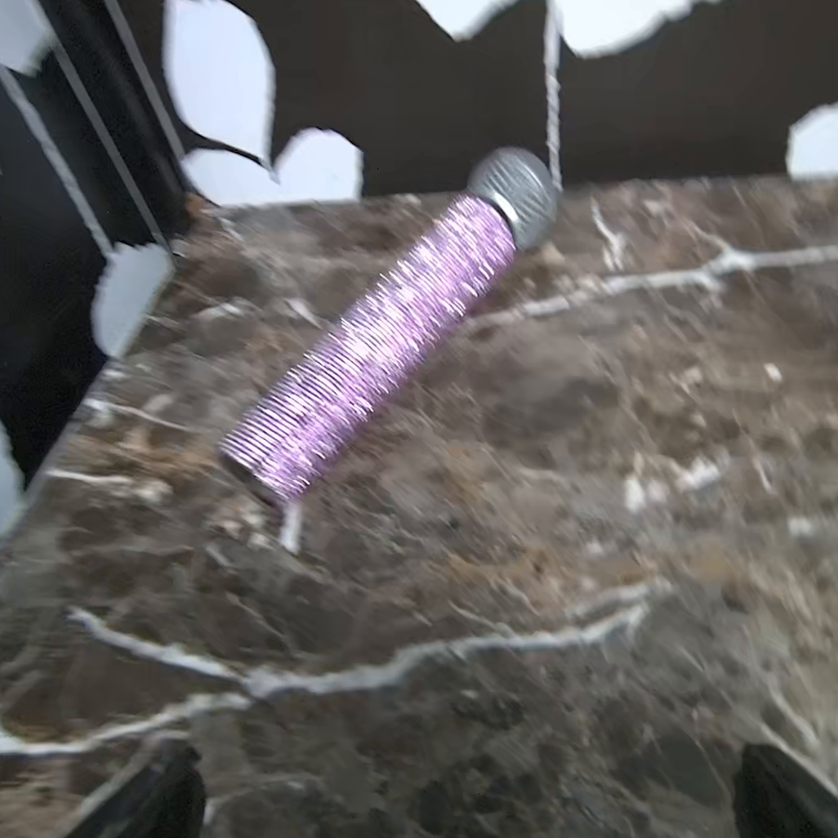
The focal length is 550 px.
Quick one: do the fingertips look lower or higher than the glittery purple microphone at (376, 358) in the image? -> lower
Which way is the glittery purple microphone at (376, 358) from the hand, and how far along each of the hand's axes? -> left 3.7 cm; up 1.4 cm; forward 17.8 cm
